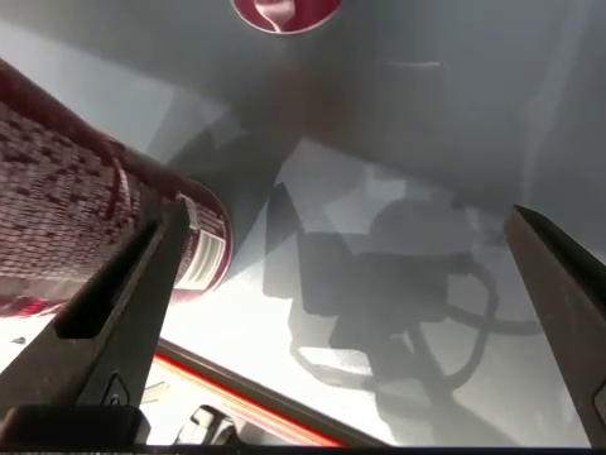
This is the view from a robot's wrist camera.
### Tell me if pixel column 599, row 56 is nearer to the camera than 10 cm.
no

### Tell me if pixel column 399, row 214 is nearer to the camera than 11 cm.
no

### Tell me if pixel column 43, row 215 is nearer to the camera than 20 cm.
yes

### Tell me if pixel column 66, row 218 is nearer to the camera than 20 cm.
yes

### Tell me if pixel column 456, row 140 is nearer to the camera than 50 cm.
yes

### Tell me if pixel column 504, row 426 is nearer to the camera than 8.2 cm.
no

